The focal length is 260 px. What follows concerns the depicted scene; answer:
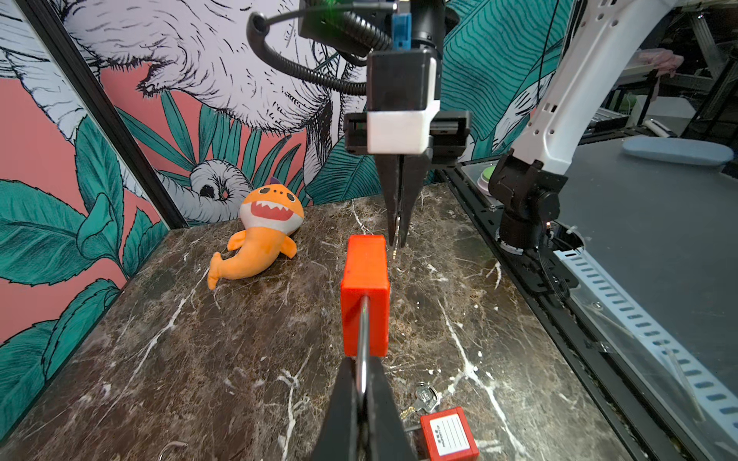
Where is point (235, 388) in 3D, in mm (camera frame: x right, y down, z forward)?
(-165, 203, 339)

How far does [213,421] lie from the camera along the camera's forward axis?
31.2 centimetres

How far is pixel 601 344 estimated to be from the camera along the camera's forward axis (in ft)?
1.03

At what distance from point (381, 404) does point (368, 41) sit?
0.699 ft

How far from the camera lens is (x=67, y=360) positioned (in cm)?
41.8

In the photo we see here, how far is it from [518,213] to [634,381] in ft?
0.69

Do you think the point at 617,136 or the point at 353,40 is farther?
the point at 617,136

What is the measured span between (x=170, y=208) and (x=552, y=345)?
33.57 inches

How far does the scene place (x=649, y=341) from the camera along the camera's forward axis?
306 mm

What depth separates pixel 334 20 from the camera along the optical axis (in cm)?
18.6

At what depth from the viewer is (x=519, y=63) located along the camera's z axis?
589 mm

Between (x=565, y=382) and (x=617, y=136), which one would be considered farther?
(x=617, y=136)

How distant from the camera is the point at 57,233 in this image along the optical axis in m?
0.46

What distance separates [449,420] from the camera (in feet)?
0.86

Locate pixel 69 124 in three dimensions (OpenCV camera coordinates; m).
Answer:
(-0.567, -0.177, 0.501)

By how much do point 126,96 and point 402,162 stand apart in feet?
2.22

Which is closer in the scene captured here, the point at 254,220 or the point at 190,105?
the point at 254,220

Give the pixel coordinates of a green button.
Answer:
[487,174]
